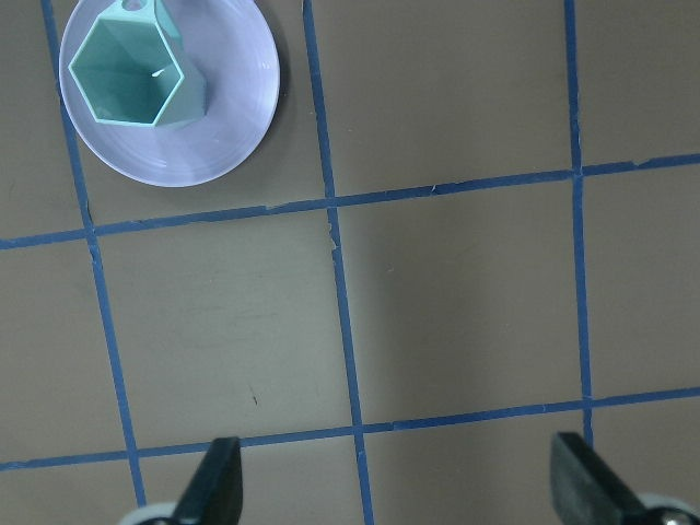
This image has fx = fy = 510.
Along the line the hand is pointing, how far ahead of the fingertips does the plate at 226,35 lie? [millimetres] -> It's 340 mm.
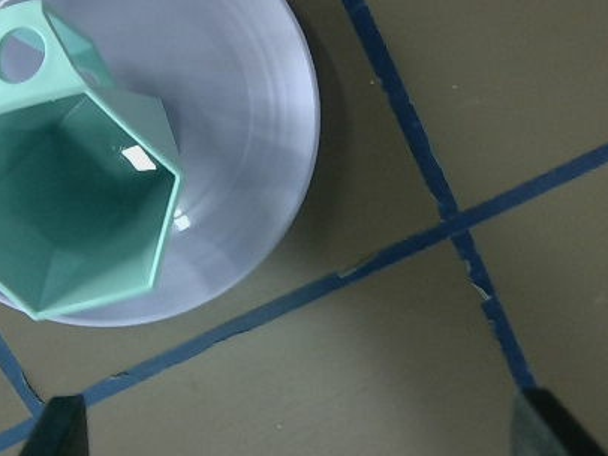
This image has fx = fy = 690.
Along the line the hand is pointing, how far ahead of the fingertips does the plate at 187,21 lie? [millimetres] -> It's 178 mm.
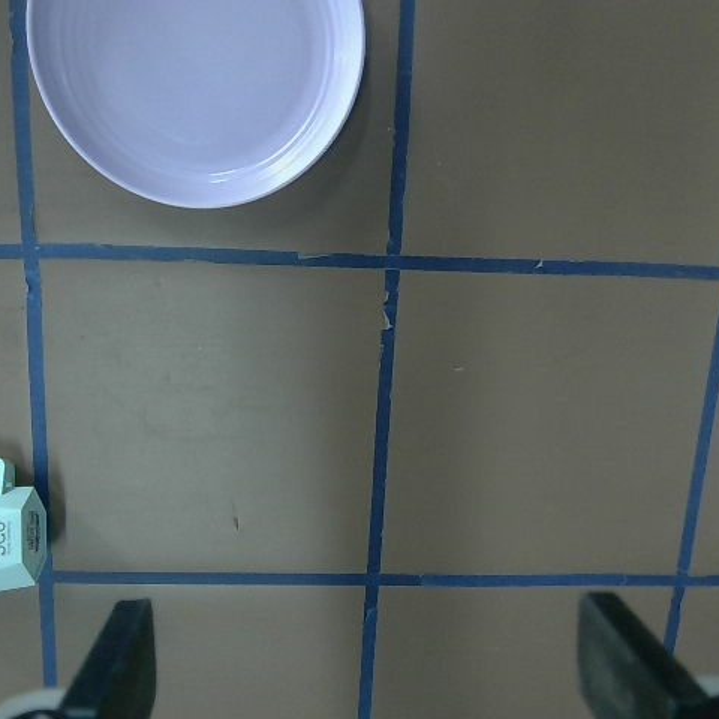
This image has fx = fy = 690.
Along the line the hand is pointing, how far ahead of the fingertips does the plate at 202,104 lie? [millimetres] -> It's 305 mm.
